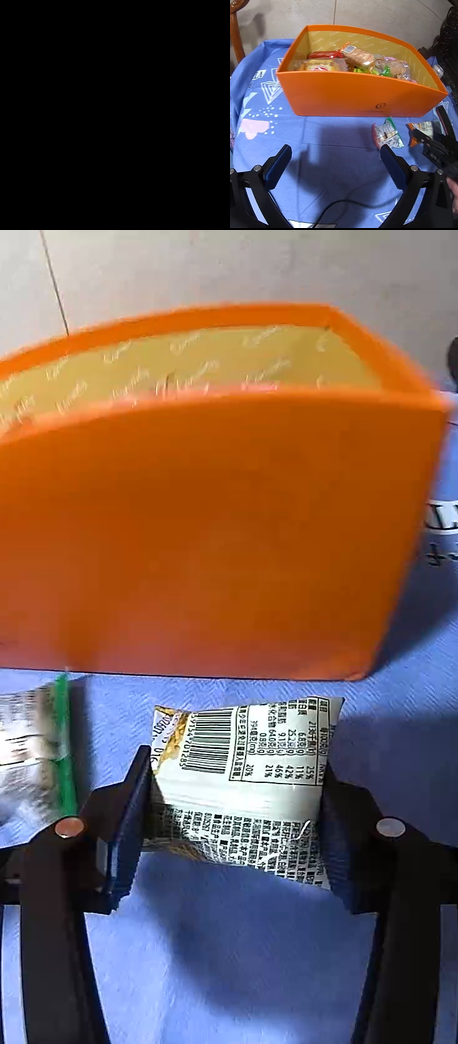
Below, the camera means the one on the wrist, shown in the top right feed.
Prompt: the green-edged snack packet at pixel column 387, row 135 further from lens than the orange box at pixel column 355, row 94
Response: yes

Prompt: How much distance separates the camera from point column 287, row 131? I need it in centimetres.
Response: Approximately 19.0 centimetres.

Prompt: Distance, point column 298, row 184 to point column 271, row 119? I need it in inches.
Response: Straight line: 5.7 inches.

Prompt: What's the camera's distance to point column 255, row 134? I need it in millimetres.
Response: It's 171 millimetres away.

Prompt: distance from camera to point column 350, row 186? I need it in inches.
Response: It's 6.3 inches away.

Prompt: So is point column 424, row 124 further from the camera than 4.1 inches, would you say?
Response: yes

